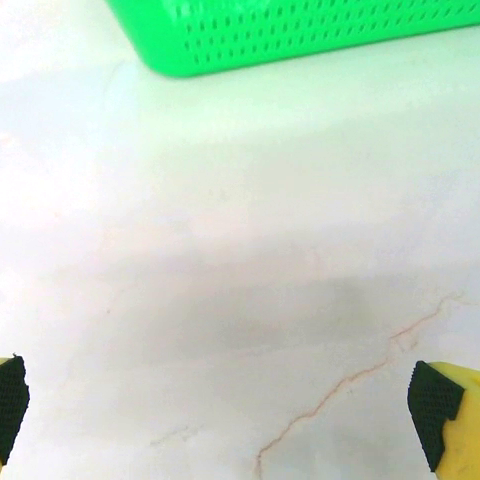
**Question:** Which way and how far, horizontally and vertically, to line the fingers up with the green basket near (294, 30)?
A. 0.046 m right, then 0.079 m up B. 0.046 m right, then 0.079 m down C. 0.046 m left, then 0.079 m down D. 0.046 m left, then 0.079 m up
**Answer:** A.

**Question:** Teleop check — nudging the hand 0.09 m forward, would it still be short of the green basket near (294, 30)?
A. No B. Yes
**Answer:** B.

